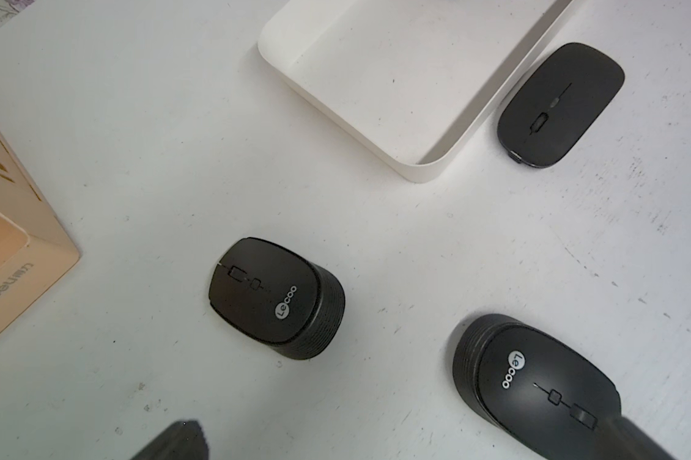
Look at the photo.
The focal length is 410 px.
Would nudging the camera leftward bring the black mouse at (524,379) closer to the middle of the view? No
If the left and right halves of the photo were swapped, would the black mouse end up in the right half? No
